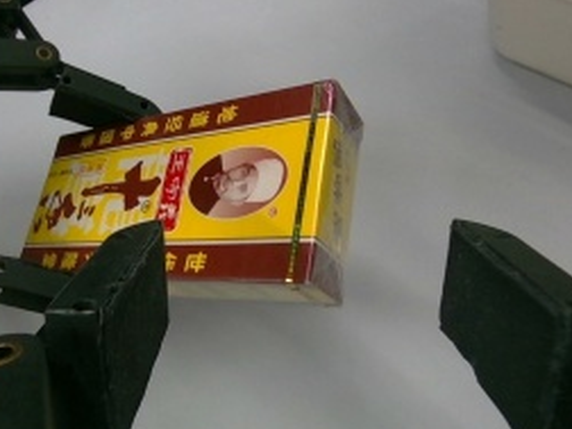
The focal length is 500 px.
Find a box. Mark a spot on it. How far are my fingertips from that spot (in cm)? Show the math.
Where the fingertips would meet: at (303, 250), depth ~ 11.2 cm
Box: at (234, 169), depth ~ 14.1 cm
Forward = object depth - fingertip depth = 14.1 - 11.2 = 2.9 cm
Right of the fingertips ~ -1.7 cm
Down from the fingertips ~ -2.2 cm
Total distance = sqrt(forward**2 + right**2 + down**2) = sqrt(2.9**2 + (-1.7)**2 + (-2.2)**2) = 4.0 cm
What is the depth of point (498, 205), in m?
0.195
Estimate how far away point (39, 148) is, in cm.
30.0
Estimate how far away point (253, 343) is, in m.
0.193
